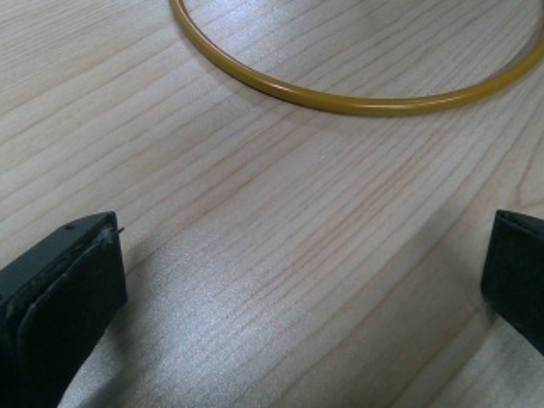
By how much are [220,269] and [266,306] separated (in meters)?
0.016

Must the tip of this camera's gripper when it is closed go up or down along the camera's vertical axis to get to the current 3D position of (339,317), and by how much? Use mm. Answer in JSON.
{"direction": "down", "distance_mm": 22}

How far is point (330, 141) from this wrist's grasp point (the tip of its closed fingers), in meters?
0.028

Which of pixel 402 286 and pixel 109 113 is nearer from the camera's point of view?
pixel 402 286

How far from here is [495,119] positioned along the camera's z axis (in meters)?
0.120

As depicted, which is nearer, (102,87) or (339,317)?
(339,317)

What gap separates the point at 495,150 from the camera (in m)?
0.115

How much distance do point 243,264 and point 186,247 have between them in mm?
17

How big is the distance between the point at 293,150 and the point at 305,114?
0.58 inches

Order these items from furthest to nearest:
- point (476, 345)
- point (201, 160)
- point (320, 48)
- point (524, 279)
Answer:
point (320, 48) → point (201, 160) → point (476, 345) → point (524, 279)

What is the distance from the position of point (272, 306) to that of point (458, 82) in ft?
0.324

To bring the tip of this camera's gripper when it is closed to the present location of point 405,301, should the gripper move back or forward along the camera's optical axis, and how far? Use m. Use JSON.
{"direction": "back", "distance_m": 0.018}

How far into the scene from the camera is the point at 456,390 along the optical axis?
0.086m

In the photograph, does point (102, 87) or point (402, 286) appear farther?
point (102, 87)

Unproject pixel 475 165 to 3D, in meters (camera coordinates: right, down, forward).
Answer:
(0.061, -0.012, 0.113)

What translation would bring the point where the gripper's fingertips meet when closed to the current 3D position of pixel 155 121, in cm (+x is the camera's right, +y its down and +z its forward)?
(-4.5, -3.3, 0.6)

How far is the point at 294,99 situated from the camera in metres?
0.120

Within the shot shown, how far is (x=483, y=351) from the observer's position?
0.090 m

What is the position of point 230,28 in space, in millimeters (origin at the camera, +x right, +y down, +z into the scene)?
(-16, -66, 138)

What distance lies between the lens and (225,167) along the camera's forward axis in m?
0.111

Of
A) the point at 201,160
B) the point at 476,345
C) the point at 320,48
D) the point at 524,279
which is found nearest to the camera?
the point at 524,279

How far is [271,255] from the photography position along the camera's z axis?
9.9cm

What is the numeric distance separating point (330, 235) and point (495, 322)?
4.6 centimetres

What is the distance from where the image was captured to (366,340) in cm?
9.0

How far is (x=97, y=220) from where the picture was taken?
7.7 cm

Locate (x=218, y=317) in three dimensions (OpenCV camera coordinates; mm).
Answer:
(-14, 28, 92)

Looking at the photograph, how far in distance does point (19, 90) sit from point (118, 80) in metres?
0.034
